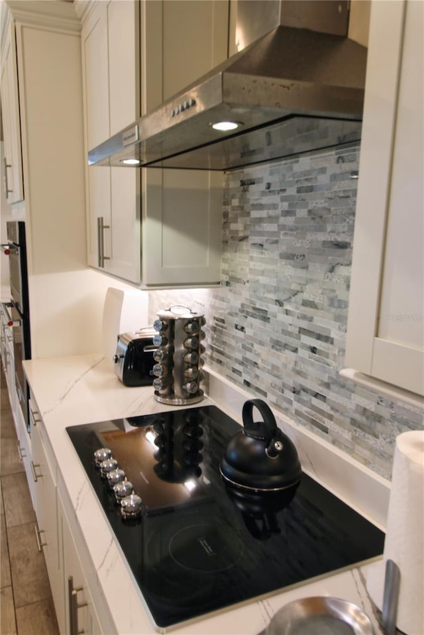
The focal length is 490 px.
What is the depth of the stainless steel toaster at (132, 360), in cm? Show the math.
Opposite edges: (136, 330), (136, 387)
Real size ≈ 23.6 cm
Size in pixels = 387 − 330 = 57 px
Distance from the camera = focal length × real size / size in pixels = 490 × 23.6 / 57 = 202.9 cm
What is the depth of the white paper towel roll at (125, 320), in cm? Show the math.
Opposite edges: (110, 287), (110, 361)
Real size ≈ 35.1 cm
Size in pixels = 361 − 287 = 74 px
Distance from the camera = focal length × real size / size in pixels = 490 × 35.1 / 74 = 232.4 cm
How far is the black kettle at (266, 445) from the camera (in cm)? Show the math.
Opposite edges: (259, 399), (259, 492)
Real size ≈ 24.1 cm
Size in pixels = 492 − 399 = 93 px
Distance from the camera = focal length × real size / size in pixels = 490 × 24.1 / 93 = 127.0 cm
